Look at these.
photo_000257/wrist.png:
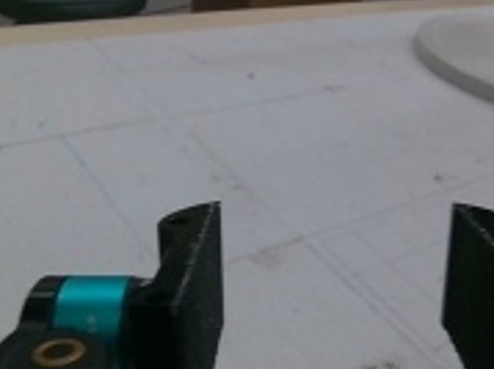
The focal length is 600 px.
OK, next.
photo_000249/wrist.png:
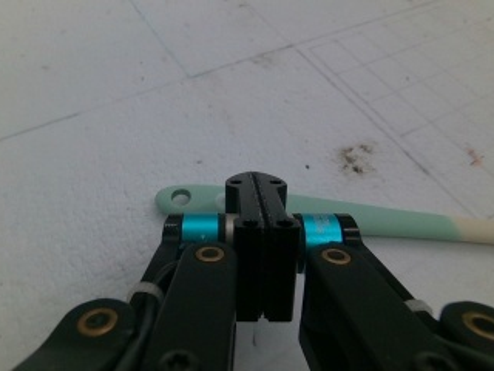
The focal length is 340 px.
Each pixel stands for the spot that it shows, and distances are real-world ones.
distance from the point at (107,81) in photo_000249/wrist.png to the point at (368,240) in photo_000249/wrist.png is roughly 13.7 centimeters
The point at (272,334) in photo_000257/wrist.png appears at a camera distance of 21.9 centimeters.
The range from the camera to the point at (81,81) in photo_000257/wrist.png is 38.1 centimeters.
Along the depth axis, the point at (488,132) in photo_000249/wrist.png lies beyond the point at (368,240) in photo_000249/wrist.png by 4.0 centimeters.
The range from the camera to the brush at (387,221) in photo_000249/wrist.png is 12.9 centimeters.
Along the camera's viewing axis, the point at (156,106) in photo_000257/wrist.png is 36.6 centimeters out.
